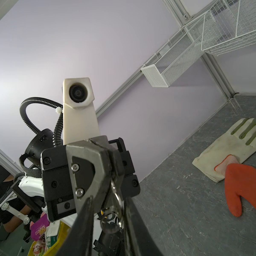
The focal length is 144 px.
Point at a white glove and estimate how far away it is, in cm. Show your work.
Position in the image: (233, 144)
Opposite edges: (224, 133), (246, 159)
Span in the image = √((246 - 224)² + (159 - 133)²) = 34 px
Real span ≈ 12.2 cm
Depth = focal length · real span / span in the image = 144 · 12.2 / 34 = 51.7 cm
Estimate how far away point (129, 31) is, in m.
0.648
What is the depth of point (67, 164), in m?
0.150
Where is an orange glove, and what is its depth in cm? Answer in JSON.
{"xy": [255, 190], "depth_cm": 35.5}
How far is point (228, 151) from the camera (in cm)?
49.1
